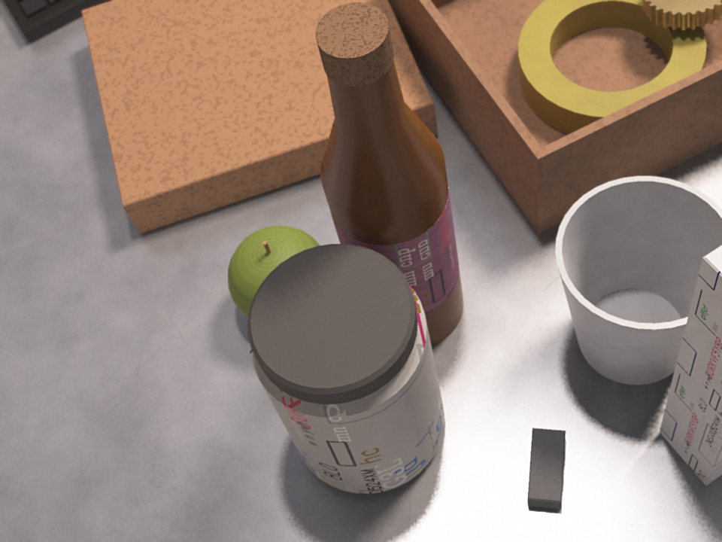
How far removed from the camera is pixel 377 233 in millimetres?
497

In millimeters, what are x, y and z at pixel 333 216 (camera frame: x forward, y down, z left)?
(513, -27, 13)

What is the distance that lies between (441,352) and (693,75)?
20.8 cm

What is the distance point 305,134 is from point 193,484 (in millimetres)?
223

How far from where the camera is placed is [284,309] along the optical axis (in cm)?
47.8

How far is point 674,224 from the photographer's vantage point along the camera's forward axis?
1.793 feet

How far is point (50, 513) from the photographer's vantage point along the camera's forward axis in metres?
0.585

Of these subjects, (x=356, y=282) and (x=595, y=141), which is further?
(x=595, y=141)

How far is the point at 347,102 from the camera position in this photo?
440 mm

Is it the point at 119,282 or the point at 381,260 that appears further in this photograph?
the point at 119,282

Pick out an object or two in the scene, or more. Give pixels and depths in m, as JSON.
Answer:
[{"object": "jar", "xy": [348, 366], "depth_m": 0.459}, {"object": "bottle", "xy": [386, 165], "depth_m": 0.468}]

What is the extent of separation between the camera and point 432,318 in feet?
1.891

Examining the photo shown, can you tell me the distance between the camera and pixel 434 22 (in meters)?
0.631

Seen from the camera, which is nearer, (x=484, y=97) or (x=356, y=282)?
(x=356, y=282)

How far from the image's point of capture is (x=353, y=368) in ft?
1.502

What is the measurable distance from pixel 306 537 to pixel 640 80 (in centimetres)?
35.6

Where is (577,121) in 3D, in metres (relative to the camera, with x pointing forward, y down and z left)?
(0.645, -0.092, -0.133)

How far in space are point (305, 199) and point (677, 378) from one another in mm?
272
